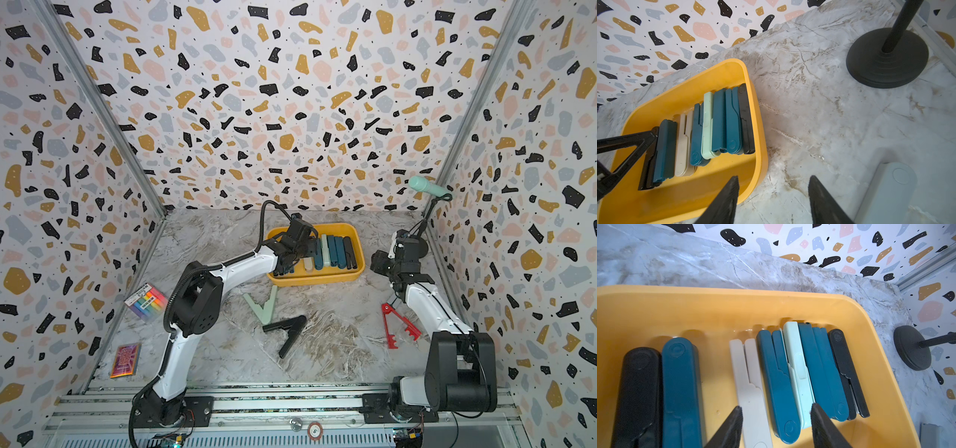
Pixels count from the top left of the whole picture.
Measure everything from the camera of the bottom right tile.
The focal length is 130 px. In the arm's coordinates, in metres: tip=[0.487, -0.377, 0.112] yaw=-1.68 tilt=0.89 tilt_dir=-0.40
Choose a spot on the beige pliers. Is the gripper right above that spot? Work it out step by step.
Beige pliers: at (750, 388)
Spot straight below the gripper: (758, 405)
Offset right in the image ≈ -0.010 m
Offset up in the image ≈ 0.017 m
Image right, in the arm's axes = (cos(yaw), sin(yaw)) = (cos(-1.68), sin(-1.68)) = (-0.109, -0.994)
Image up, in the arm's axes = (-sin(yaw), cos(yaw)) = (0.994, -0.109)
Move = offset right × image right + offset up × image up = -0.010 × (-0.109, -0.994) + 0.017 × (0.994, -0.109) = (0.018, 0.008) m
Target = tip + move = (0.487, -0.377) + (0.018, 0.008) = (0.505, -0.369) m
Length of the move = √(0.018² + 0.008²) = 0.01970 m
Lined up (within 0.02 m)? 0.01970 < 0.02, so yes
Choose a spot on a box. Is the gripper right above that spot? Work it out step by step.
Box: at (713, 291)
Spot straight below the gripper: (758, 405)
Offset right in the image ≈ -0.060 m
Offset up in the image ≈ 0.103 m
Image right, in the arm's axes = (cos(yaw), sin(yaw)) = (cos(-1.68), sin(-1.68)) = (-0.109, -0.994)
Image up, in the arm's axes = (-sin(yaw), cos(yaw)) = (0.994, -0.109)
Move = offset right × image right + offset up × image up = -0.060 × (-0.109, -0.994) + 0.103 × (0.994, -0.109) = (0.109, 0.048) m
Target = tip + move = (0.487, -0.377) + (0.109, 0.048) = (0.596, -0.329) m
Length of the move = √(0.109² + 0.048²) = 0.119 m
Lined up (within 0.02 m)? 0.119 ≥ 0.02, so no
